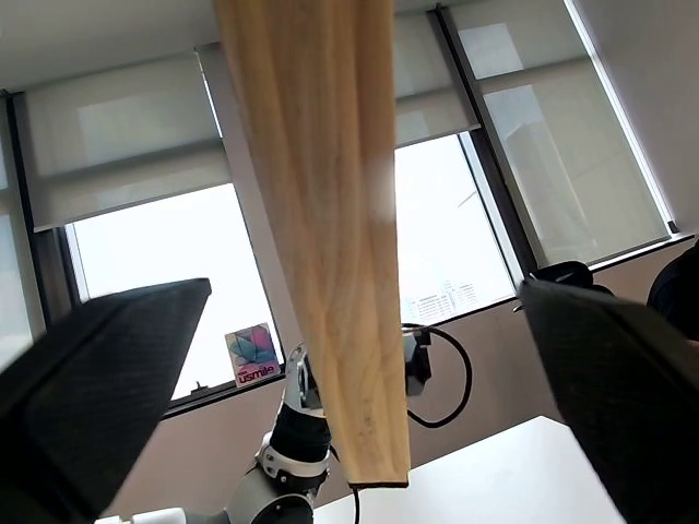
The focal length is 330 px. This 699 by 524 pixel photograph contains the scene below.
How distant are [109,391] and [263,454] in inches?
12.70

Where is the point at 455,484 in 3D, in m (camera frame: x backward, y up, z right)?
(-0.685, -0.427, 0.206)

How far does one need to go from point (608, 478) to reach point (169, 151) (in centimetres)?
226.1

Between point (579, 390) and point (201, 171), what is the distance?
7.024 feet

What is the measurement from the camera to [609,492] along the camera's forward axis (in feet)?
0.22

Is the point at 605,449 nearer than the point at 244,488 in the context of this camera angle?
Yes

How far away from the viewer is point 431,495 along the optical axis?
2.205 ft

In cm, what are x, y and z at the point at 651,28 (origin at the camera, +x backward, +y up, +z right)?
(-186.8, 144.7, 172.4)

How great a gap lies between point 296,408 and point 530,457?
607 mm

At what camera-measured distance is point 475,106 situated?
2099 mm

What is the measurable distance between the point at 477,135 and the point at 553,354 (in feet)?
7.75

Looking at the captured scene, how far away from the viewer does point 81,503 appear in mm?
53

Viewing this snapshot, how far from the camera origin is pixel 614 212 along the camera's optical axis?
2.18 meters

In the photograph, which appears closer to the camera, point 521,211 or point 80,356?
point 80,356

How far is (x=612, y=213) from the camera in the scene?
2.17m

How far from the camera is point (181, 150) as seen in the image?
189.4 cm

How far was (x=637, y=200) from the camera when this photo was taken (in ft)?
7.20

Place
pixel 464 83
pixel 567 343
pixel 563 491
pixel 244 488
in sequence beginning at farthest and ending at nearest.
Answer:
pixel 464 83 > pixel 563 491 > pixel 244 488 > pixel 567 343

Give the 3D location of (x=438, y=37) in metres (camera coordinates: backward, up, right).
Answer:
(-2.095, 1.509, 0.521)

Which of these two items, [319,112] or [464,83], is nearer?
[319,112]

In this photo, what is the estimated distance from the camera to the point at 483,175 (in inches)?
82.52

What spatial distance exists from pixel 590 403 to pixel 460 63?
251.5cm

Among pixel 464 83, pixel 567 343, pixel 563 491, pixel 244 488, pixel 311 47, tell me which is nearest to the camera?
pixel 311 47
